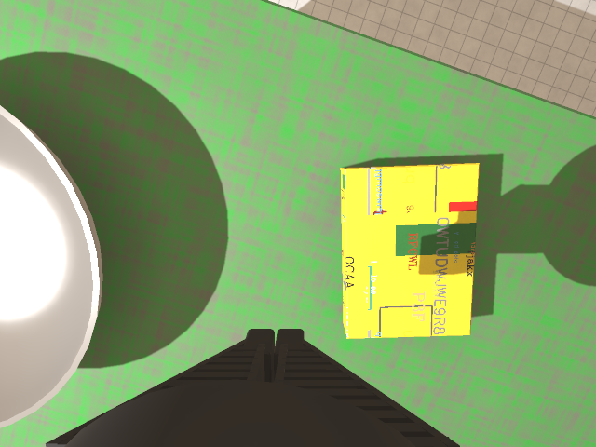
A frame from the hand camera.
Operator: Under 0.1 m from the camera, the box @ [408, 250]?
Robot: No.
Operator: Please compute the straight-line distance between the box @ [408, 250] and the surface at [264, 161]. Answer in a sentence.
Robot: In the real scene, the box @ [408, 250] and the surface at [264, 161] are separated by 0.094 m, point to point.
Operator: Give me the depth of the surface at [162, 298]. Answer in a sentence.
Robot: The camera sees the surface at [162, 298] at a depth of 0.215 m.
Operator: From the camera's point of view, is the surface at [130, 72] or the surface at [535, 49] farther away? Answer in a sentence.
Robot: Measured from the camera, the farther of the surface at [535, 49] and the surface at [130, 72] is the surface at [535, 49].
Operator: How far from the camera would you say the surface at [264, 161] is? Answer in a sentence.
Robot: The camera is separated from the surface at [264, 161] by 0.199 m.
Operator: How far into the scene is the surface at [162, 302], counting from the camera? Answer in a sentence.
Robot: From the lens, the surface at [162, 302] is about 0.216 m away.
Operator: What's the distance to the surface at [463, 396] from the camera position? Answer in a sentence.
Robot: From the viewpoint of this photo, the surface at [463, 396] is 0.224 m away.
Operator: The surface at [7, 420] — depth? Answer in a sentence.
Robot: The distance from the camera to the surface at [7, 420] is 0.175 m.
